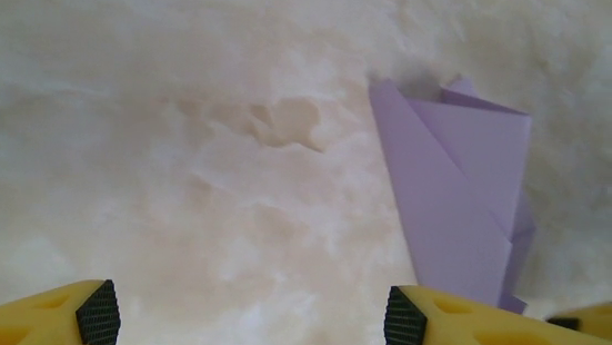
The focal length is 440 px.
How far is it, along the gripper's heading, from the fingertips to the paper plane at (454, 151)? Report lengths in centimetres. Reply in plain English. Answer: 12.8 cm ahead.
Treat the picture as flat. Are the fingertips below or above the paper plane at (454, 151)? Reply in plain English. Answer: In the picture, the fingertips are below the paper plane at (454, 151).
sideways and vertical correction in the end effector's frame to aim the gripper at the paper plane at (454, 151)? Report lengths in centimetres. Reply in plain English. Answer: Move the gripper 10.2 cm to the right and 2.8 cm down.
